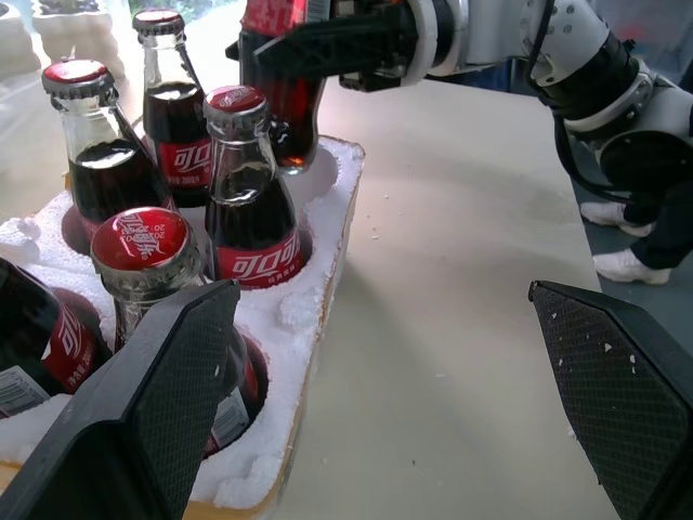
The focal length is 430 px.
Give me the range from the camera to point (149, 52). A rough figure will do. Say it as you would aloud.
two hundred forty-four millimetres

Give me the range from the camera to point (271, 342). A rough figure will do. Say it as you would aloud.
one hundred ninety-six millimetres

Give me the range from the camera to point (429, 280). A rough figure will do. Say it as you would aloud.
three hundred fifty-six millimetres

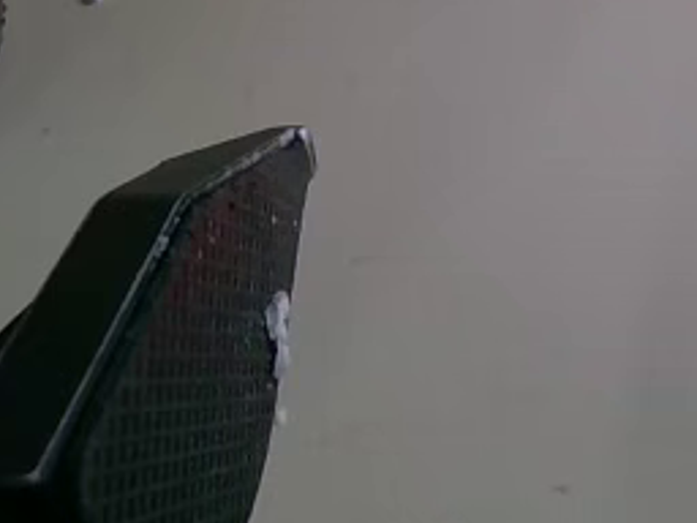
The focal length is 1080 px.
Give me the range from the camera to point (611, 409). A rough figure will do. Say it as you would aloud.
one hundred eighty-two millimetres

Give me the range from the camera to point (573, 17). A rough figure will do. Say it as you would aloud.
two hundred twenty-two millimetres

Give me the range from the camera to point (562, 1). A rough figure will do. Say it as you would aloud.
two hundred twenty-four millimetres

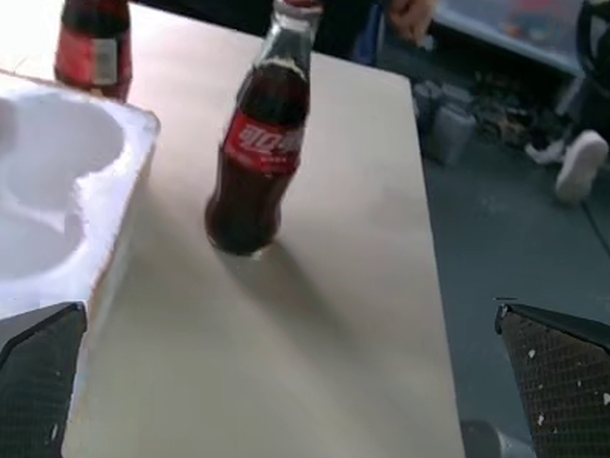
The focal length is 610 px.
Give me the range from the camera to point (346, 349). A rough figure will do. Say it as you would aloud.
three hundred ninety-four millimetres

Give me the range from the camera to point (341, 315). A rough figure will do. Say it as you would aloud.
four hundred sixteen millimetres

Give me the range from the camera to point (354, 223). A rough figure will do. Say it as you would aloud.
four hundred ninety-nine millimetres

